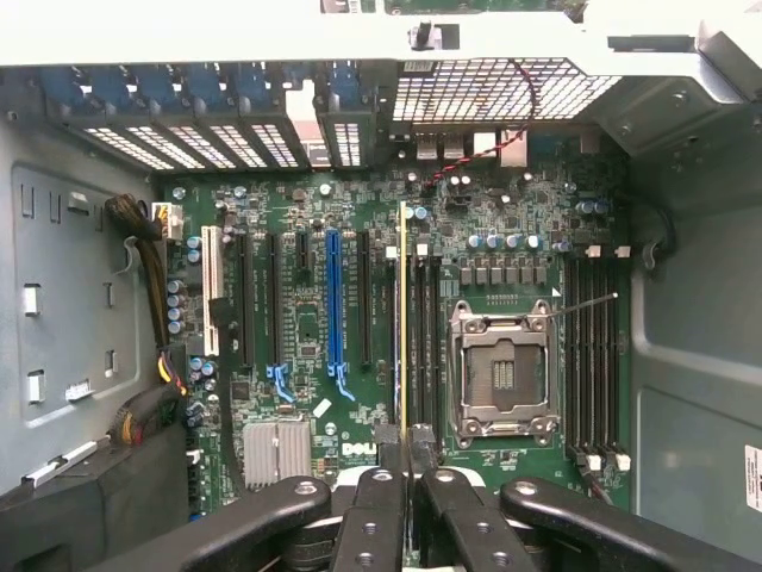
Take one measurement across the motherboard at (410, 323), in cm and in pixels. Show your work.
Physical span ≈ 31.9 cm
Opposite edges: (169, 327), (627, 321)
Span in pixels = √((627 - 169)² + (327 - 321)²) = 458 px
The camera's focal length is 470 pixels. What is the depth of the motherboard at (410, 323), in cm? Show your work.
Distance = focal length · physical span / span in pixels = 470 · 31.9 / 458 = 32.7 cm
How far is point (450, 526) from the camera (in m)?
0.087
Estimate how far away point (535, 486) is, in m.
0.102
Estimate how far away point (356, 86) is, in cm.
21.0
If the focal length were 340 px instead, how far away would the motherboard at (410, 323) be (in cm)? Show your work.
Distance = focal length · physical span / span in pixels = 340 · 31.9 / 458 = 23.7 cm
